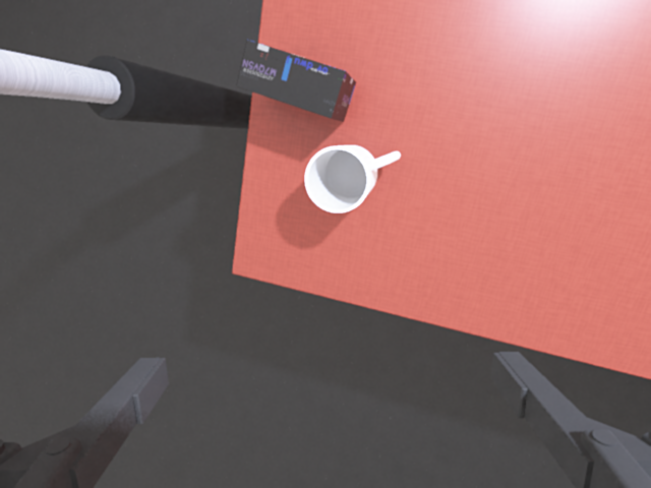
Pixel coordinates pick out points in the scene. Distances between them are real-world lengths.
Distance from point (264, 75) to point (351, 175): 17.5cm
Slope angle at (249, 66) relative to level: 0 deg
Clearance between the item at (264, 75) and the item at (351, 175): 3.2cm
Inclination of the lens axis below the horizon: 71 deg
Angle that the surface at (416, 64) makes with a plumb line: 90 deg
